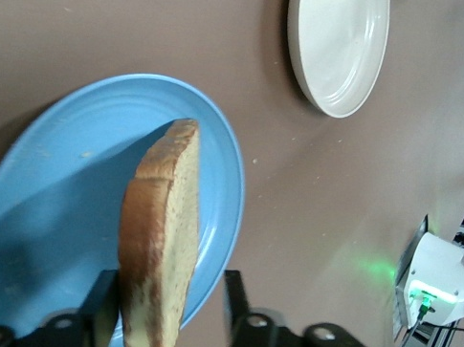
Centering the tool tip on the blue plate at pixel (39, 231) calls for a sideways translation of 8 cm left.
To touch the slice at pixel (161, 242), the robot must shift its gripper 0 cm left, 3 cm up and 1 cm back.
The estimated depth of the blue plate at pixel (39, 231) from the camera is 22 cm.
